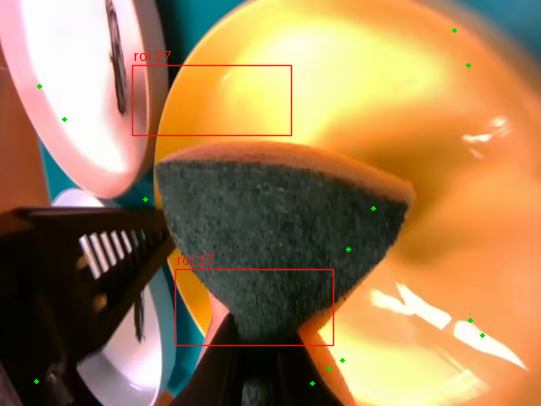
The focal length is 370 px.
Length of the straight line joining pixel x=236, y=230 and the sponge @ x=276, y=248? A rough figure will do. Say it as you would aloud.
One centimetre
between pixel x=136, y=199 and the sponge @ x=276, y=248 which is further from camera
Pixel x=136, y=199
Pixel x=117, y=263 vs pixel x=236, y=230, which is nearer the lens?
Pixel x=236, y=230
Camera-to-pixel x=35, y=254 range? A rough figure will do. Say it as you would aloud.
Fourteen centimetres
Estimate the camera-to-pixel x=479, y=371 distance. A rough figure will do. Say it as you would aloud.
Thirteen centimetres
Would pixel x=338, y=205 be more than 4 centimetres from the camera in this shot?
Yes
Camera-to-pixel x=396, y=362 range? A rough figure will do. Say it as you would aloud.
Fifteen centimetres
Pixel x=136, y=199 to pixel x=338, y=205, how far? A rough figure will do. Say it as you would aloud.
Twenty centimetres
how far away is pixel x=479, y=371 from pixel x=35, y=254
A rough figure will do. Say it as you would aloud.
Seventeen centimetres
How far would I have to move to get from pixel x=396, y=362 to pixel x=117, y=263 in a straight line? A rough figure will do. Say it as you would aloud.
Thirteen centimetres
